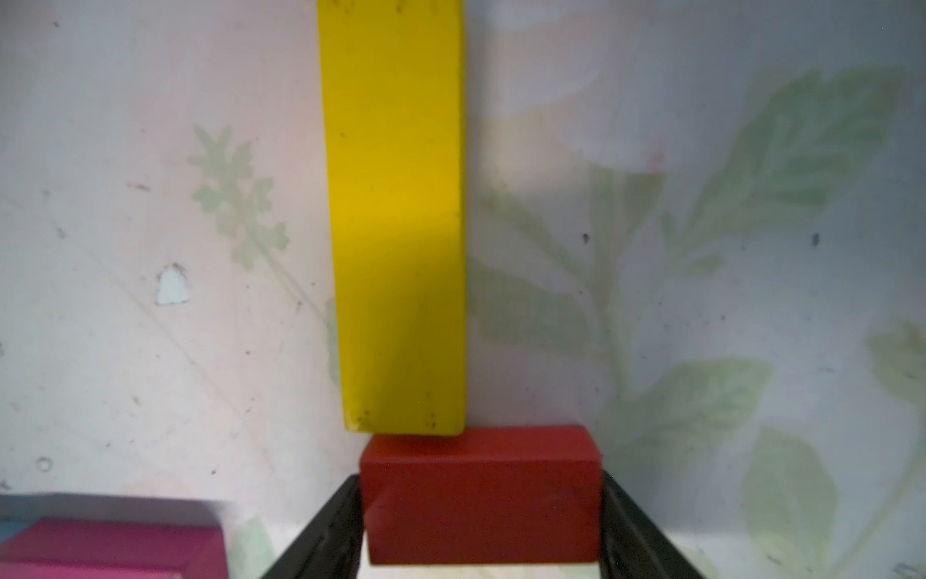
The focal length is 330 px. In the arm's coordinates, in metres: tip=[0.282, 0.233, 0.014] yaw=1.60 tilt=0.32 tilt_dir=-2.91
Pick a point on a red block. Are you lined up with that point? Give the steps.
Red block: at (481, 506)
Spot straight below the gripper: (466, 482)
Error right in the picture ≈ 0.005 m
Error up in the picture ≈ 0.007 m (measured parallel to the ground, though from here the point appears below the landing spot)
Picture right, in the arm's axes = (cos(yaw), sin(yaw)) = (cos(1.60), sin(1.60)) = (-0.029, 1.000)
Picture up, in the arm's axes = (-sin(yaw), cos(yaw)) = (-1.000, -0.029)
Move = error right × picture right + error up × picture up = 0.005 × (-0.029, 1.000) + 0.007 × (-1.000, -0.029) = (-0.007, 0.005) m
New position = tip + move = (0.282, 0.233) + (-0.007, 0.005) = (0.275, 0.238) m
Distance to move = √((-0.007)² + 0.005²) = 0.009 m
Lined up (within 0.02 m)? 0.009 < 0.02, so yes
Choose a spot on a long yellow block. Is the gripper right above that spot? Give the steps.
Long yellow block: at (395, 216)
Spot straight below the gripper: (466, 482)
Error right in the picture ≈ -0.015 m
Error up in the picture ≈ 0.070 m
Picture right, in the arm's axes = (cos(yaw), sin(yaw)) = (cos(1.60), sin(1.60)) = (-0.029, 1.000)
Picture up, in the arm's axes = (-sin(yaw), cos(yaw)) = (-1.000, -0.029)
Move = error right × picture right + error up × picture up = -0.015 × (-0.029, 1.000) + 0.070 × (-1.000, -0.029) = (-0.070, -0.017) m
New position = tip + move = (0.282, 0.233) + (-0.070, -0.017) = (0.212, 0.216) m
Distance to move = √((-0.070)² + (-0.017)²) = 0.072 m
Lined up (within 0.02 m)? 0.072 ≥ 0.02, so no
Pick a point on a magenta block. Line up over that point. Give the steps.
Magenta block: at (110, 545)
Spot straight below the gripper: (466, 482)
Error right in the picture ≈ -0.107 m
Error up in the picture ≈ -0.020 m
Picture right, in the arm's axes = (cos(yaw), sin(yaw)) = (cos(1.60), sin(1.60)) = (-0.029, 1.000)
Picture up, in the arm's axes = (-sin(yaw), cos(yaw)) = (-1.000, -0.029)
Move = error right × picture right + error up × picture up = -0.107 × (-0.029, 1.000) + (-0.020) × (-1.000, -0.029) = (0.023, -0.106) m
New position = tip + move = (0.282, 0.233) + (0.023, -0.106) = (0.305, 0.127) m
Distance to move = √(0.023² + (-0.106)²) = 0.108 m
Lined up before the move (within 0.02 m)? 0.108 ≥ 0.02, so no
